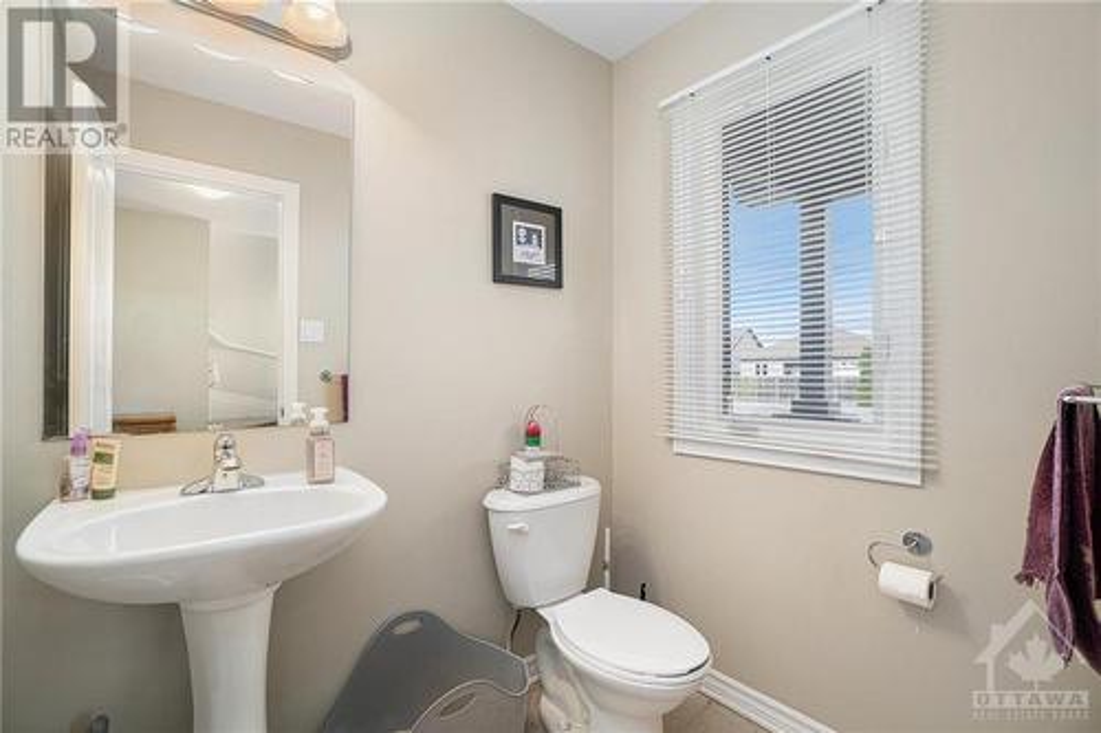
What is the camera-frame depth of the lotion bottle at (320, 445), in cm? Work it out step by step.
Edges: (321, 407), (320, 484)
Real size parallel to the image plane ≈ 20.2 cm
Apparent size = √((321 − 320)² + (484 − 407)²) = 77 px
Focal length ≈ 510 px
Depth = focal length × real size ÷ apparent size = 510 × 20.2 ÷ 77 = 133.8 cm
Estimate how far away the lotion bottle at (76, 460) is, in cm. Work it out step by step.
Edges: (79, 428), (73, 500)
Real size parallel to the image plane ≈ 15.8 cm
Apparent size = √((79 − 73)² + (500 − 428)²) = 72 px
Depth = focal length × real size ÷ apparent size = 510 × 15.8 ÷ 72 = 111.9 cm
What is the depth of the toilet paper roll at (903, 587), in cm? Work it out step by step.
Edges: (877, 574), (936, 591)
Real size parallel to the image plane ≈ 15.5 cm
Apparent size = √((936 − 877)² + (591 − 574)²) = 61 px
Depth = focal length × real size ÷ apparent size = 510 × 15.5 ÷ 61 = 129.6 cm
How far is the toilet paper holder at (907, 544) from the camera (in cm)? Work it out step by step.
Edges: (866, 553), (932, 541)
Real size parallel to the image plane ≈ 17.6 cm
Apparent size = √((932 − 866)² + (553 − 541)²) = 67 px
Depth = focal length × real size ÷ apparent size = 510 × 17.6 ÷ 67 = 134.0 cm
